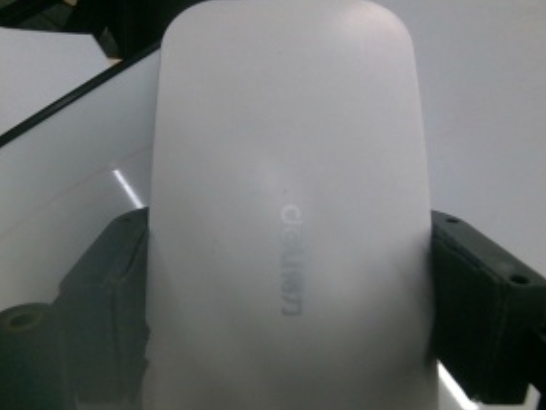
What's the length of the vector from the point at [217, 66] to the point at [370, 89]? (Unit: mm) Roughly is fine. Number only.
35
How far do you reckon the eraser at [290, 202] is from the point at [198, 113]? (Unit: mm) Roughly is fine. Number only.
28
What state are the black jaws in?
Closed on the white object
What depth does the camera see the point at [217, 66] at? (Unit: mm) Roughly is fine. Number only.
95
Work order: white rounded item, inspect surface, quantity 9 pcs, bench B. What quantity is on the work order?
9 pcs
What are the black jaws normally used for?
Gripping objects
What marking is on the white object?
It has faint grey lettering running lengthwise along it.
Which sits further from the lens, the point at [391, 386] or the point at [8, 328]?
point at [391, 386]
